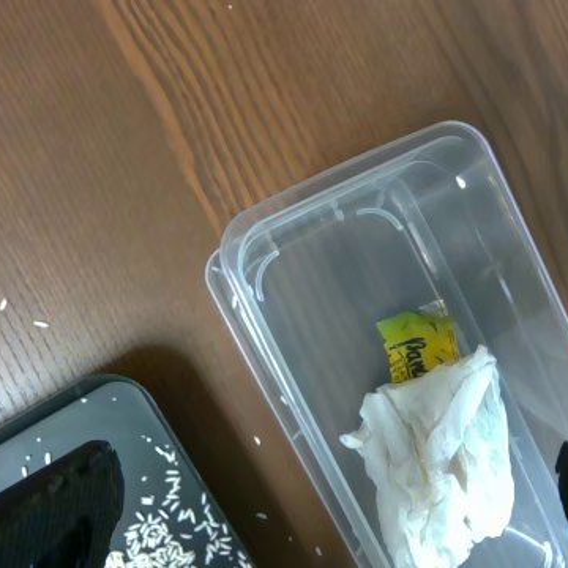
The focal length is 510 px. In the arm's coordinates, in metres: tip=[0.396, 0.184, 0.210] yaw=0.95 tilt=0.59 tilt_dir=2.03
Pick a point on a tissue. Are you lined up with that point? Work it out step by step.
Tissue: at (429, 440)
Going straight down, the gripper lands at: (221, 361)
Offset right in the image ≈ 0.116 m
Offset up in the image ≈ -0.044 m
Image right, in the arm's axes = (cos(yaw), sin(yaw)) = (cos(0.95), sin(0.95)) = (0.582, 0.813)
Image up, in the arm's axes = (-sin(yaw), cos(yaw)) = (-0.813, 0.582)
Move = offset right × image right + offset up × image up = 0.116 × (0.582, 0.813) + (-0.044) × (-0.813, 0.582) = (0.103, 0.069) m
Target = tip + move = (0.396, 0.184) + (0.103, 0.069) = (0.499, 0.253) m
Distance to move = √(0.103² + 0.069²) = 0.124 m
Lined up (within 0.02 m)? 0.124 ≥ 0.02, so no
